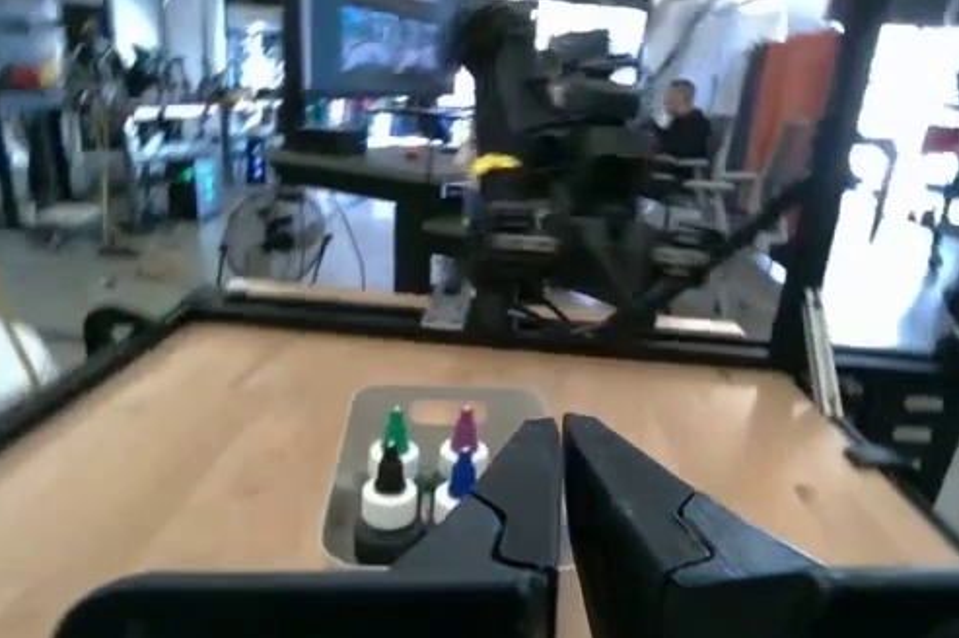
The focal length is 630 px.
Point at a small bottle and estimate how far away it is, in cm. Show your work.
Pixel: (390, 526)
Endpoints: (360, 505), (419, 505)
Apparent span = 419 - 360 = 59 px
Real span ≈ 2.8 cm
Distance from the camera = focal length × real span / apparent span = 630 × 2.8 / 59 = 29.9 cm
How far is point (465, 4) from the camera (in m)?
0.74
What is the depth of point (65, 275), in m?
3.26
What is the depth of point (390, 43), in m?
1.37
